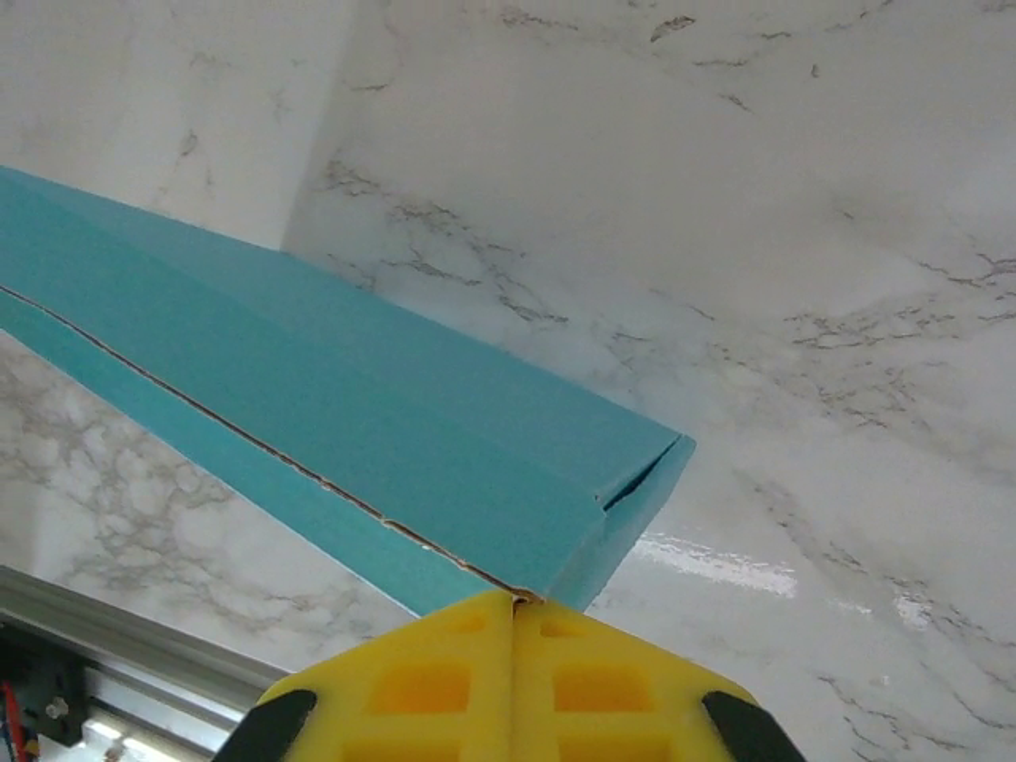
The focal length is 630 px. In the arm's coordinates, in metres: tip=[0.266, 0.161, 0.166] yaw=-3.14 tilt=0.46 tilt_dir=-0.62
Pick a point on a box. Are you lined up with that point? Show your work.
Box: at (351, 399)
Where the gripper would land: (669, 418)
Gap right in the picture ≈ -0.042 m
Gap up in the picture ≈ 0.028 m
Picture right, in the arm's axes = (cos(yaw), sin(yaw)) = (cos(-3.14), sin(-3.14)) = (-1.000, -0.002)
Picture up, in the arm's axes = (-sin(yaw), cos(yaw)) = (0.002, -1.000)
Move = gap right × picture right + gap up × picture up = -0.042 × (-1.000, -0.002) + 0.028 × (0.002, -1.000) = (0.042, -0.028) m
Goal = tip + move = (0.266, 0.161) + (0.042, -0.028) = (0.308, 0.133) m
Distance to move = √(0.042² + (-0.028)²) = 0.050 m
Lined up (within 0.02 m)? 0.050 ≥ 0.02, so no
